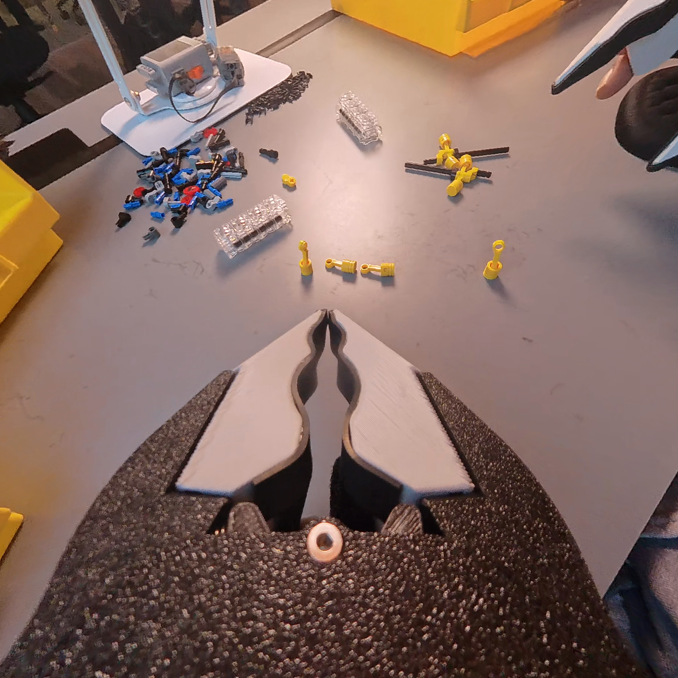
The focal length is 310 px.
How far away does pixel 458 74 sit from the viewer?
0.364 m

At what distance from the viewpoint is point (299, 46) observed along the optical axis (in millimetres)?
451

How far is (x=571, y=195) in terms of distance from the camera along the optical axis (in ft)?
0.836

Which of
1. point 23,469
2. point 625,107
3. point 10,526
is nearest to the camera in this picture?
point 10,526

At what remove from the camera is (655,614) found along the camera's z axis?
0.144 metres

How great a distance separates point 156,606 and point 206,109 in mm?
488

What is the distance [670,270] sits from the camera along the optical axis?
21.2 centimetres

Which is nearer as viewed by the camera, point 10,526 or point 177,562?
point 177,562

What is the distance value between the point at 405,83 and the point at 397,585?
467 millimetres

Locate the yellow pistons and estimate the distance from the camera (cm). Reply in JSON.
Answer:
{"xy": [378, 269], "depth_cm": 23.3}

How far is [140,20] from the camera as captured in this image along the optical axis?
129.3 centimetres

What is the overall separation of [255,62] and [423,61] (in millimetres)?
227

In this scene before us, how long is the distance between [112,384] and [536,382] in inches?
11.10

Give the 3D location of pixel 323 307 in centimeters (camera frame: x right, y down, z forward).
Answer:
(-1.2, -2.2, 22.9)

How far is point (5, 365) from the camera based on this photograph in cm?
23.4

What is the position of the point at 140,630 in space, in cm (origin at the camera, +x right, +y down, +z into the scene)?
(-2.8, 4.0, 4.0)

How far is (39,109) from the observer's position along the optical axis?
2052mm

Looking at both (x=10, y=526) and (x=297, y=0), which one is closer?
(x=10, y=526)
